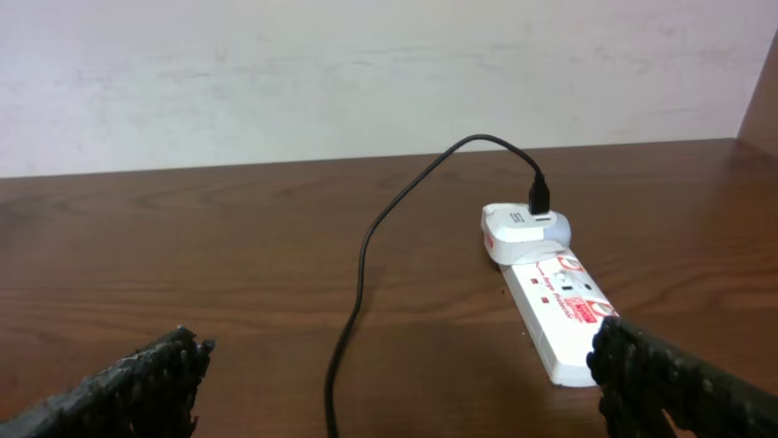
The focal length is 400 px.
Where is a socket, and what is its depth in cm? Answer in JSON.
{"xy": [562, 305], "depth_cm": 29.1}
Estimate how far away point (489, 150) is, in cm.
61.7
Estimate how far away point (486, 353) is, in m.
0.290
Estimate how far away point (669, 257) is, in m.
0.377
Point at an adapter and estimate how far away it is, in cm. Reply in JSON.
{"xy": [517, 228], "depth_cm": 33.2}
